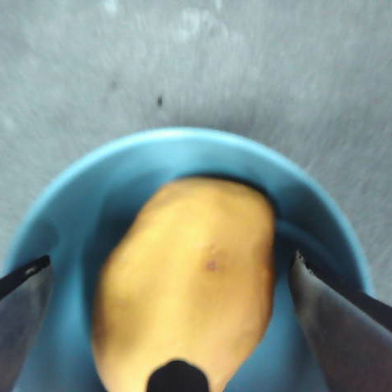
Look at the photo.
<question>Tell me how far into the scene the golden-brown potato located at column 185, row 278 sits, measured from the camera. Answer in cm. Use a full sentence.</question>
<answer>The golden-brown potato located at column 185, row 278 sits about 11.7 centimetres away.</answer>
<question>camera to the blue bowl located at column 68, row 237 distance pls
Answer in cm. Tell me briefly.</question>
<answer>14.1 centimetres or so.</answer>
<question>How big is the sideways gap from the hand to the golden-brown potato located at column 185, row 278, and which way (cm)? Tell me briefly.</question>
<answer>0.5 centimetres to the right, approximately.</answer>
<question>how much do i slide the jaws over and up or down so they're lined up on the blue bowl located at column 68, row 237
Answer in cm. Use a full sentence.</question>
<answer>Move 3.9 centimetres to the left and 0.6 centimetres up to align with the blue bowl located at column 68, row 237.</answer>
